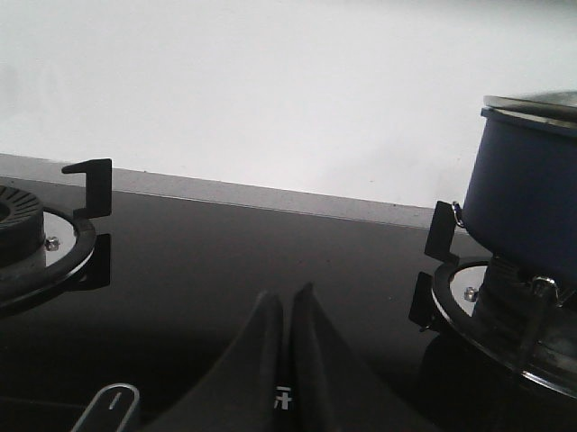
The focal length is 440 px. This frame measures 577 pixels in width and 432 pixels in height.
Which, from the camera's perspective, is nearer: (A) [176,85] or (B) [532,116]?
(B) [532,116]

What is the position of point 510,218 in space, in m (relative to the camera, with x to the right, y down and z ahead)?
(0.131, 0.012, 0.264)

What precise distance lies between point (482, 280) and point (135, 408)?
28.5cm

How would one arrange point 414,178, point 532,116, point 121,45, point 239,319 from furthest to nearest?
1. point 414,178
2. point 121,45
3. point 239,319
4. point 532,116

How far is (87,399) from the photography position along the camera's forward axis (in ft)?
0.70

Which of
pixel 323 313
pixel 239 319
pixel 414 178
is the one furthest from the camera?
pixel 414 178

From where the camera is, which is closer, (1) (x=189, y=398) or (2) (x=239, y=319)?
(1) (x=189, y=398)

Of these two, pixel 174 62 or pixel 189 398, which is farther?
pixel 174 62

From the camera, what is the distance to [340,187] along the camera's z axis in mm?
564

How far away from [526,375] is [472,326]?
4.2 centimetres

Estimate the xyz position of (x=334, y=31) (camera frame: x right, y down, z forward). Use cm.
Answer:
(5.1, -19.0, 50.6)

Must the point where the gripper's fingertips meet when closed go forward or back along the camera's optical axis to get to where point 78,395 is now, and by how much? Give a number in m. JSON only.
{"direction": "forward", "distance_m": 0.099}

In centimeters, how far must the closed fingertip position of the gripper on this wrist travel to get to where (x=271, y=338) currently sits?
2.9

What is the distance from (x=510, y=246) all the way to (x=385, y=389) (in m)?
0.22

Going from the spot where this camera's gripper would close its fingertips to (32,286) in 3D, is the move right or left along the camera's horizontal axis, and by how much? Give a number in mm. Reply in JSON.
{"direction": "left", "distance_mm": 161}

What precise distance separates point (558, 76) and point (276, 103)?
12.97 inches

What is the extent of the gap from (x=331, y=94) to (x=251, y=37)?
112mm

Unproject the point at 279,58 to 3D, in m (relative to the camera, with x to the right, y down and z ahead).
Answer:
(-0.012, -0.161, 0.515)

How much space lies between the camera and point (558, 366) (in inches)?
10.37

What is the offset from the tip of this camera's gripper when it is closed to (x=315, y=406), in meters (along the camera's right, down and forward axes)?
(0.004, 0.000, -0.046)

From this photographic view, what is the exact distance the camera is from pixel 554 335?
0.27m

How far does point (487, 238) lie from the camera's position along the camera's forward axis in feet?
0.92

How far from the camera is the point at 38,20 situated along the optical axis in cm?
50.0

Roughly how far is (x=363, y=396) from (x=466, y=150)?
528 mm

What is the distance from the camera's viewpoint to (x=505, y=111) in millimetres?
267

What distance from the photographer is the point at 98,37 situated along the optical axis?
507mm

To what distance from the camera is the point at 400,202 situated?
0.57 metres
